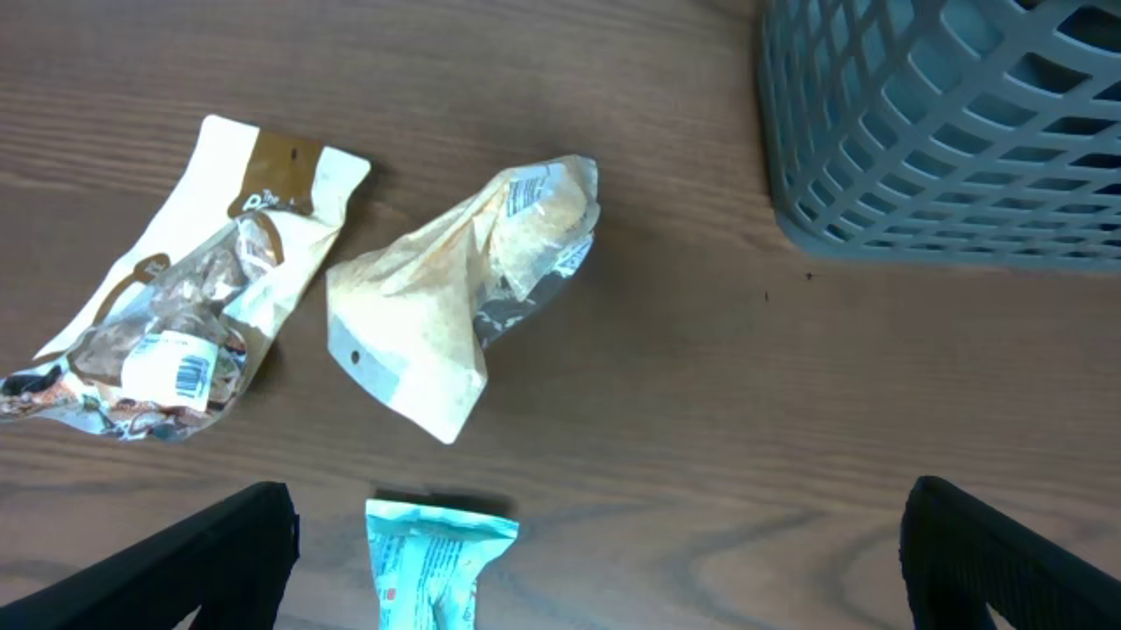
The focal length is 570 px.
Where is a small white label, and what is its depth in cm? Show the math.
Pixel: (169, 364)
Edge pixels: (126, 359), (210, 377)
Size in pixels = √((210 - 126)² + (377 - 359)²) = 86 px
Physical size ≈ 4.5 cm
Depth = focal length · physical size / size in pixels = 570 · 4.5 / 86 = 29.8 cm
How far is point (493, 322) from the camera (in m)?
0.373
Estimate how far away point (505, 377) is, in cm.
36.7
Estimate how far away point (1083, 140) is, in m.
0.238
